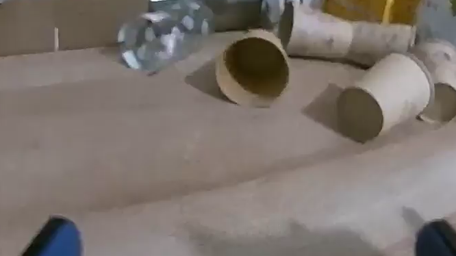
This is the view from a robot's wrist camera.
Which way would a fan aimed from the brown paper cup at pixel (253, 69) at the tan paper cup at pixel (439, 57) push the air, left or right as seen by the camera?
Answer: right
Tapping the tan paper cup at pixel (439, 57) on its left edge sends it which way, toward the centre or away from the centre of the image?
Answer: away from the centre
